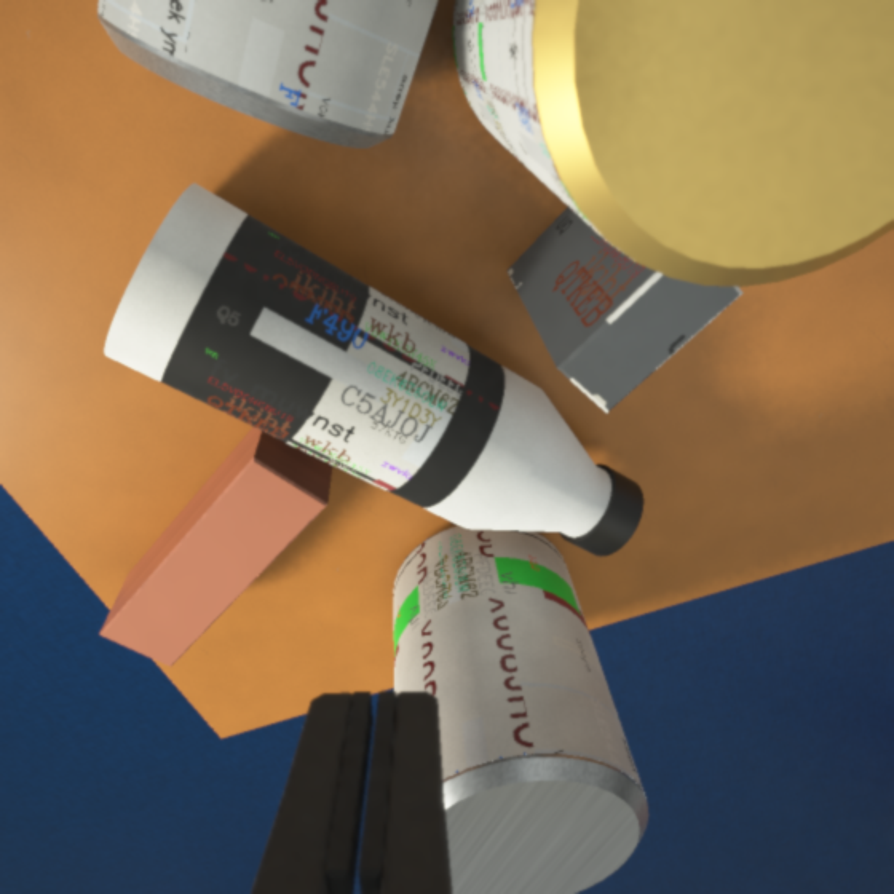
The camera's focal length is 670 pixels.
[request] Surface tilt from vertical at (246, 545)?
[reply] 90 degrees
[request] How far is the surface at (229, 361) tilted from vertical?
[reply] 88 degrees
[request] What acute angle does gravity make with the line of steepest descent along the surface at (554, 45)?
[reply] 45 degrees
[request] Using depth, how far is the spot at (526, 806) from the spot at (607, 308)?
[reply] 13.3 cm
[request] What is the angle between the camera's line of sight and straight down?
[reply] 32 degrees
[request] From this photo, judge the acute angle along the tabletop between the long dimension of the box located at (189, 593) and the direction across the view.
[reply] 48 degrees
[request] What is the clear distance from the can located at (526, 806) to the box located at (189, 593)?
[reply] 5.1 cm
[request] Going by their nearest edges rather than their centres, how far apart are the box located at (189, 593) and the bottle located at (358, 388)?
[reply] 1.0 cm
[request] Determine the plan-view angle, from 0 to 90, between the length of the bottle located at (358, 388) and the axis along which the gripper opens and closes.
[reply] 34 degrees
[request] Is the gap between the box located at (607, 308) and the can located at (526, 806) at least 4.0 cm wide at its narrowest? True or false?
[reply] true
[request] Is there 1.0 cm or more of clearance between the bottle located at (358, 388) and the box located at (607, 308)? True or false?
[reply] true
